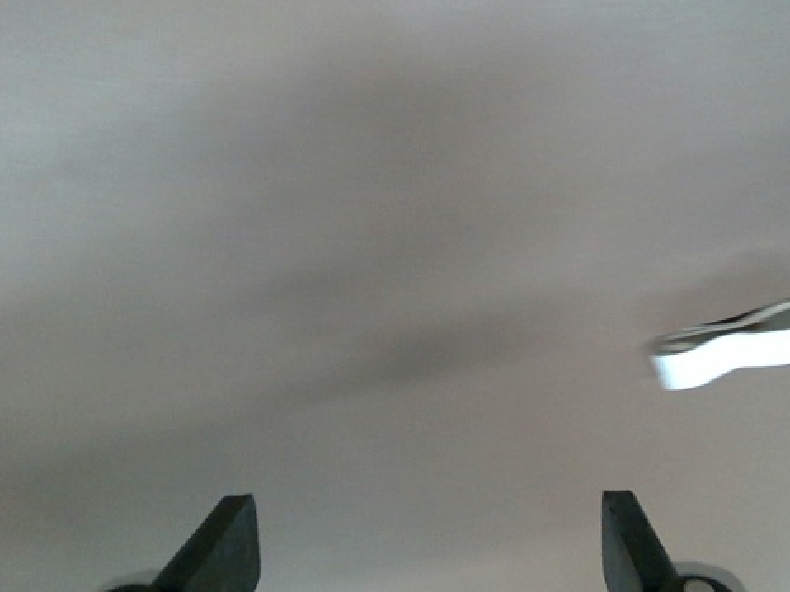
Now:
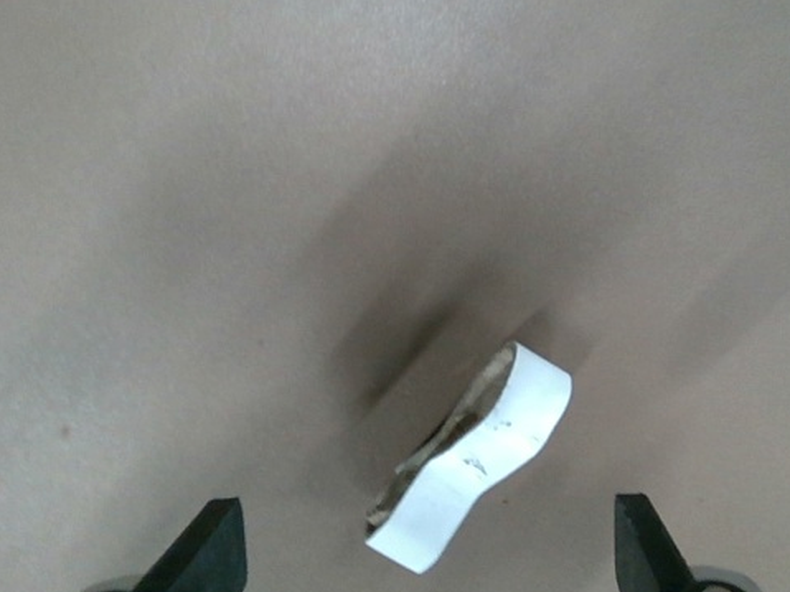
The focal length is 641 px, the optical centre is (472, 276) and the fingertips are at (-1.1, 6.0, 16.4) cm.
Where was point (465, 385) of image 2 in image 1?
[757, 305]
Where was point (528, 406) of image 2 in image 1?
out of view
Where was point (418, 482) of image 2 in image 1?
[713, 341]
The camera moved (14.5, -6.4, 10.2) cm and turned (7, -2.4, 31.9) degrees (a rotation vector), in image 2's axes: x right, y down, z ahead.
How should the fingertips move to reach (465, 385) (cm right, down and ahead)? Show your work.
In image 1: (757, 305)
Lens distortion: small
With the camera's turn undone = (757, 305) rotated by (-7, 2.4, -31.9) degrees = (781, 215)
Disparity in x = 781 - 465 = 316 px
Pixels from centre = 781 - 472 = 309 px
Depth = (focal length * move right - pixels from centre * move ahead) / disparity = (641 * 14.5 - 309 * 10.2) / 316 = (9294.5 - 3151.8) / 316 = 6142.7 / 316 = 19.4 cm
Right of the camera = (x - centre x) * depth / focal length = (465 - 472) * 19.4 / 641 = -0.2 cm
Down from the camera = (y - centre y) * depth / focal length = (385 - 276) * 19.4 / 641 = 3.3 cm
From the fingertips = (right, down, depth) - fingertips = (-0.2, 3.3, 19.4) - (-1.1, 6.0, 16.4) = (0.9, -2.7, 3.0) cm
Between the fingers? no
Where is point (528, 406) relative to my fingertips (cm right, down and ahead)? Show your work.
In image 1: out of view, so can't triangulate
Depth by eye ≈ 16.4 cm
Right of the camera = (x - centre x) * depth / focal length = (528 - 472) * 16.4 / 641 = 1.4 cm
Down from the camera = (y - centre y) * depth / focal length = (406 - 276) * 16.4 / 641 = 3.3 cm
From the fingertips = (right, down, depth) - fingertips = (1.4, 3.3, 16.4) - (-1.1, 6.0, 16.4) = (2.5, -2.7, 0.0) cm
Between the fingers? no
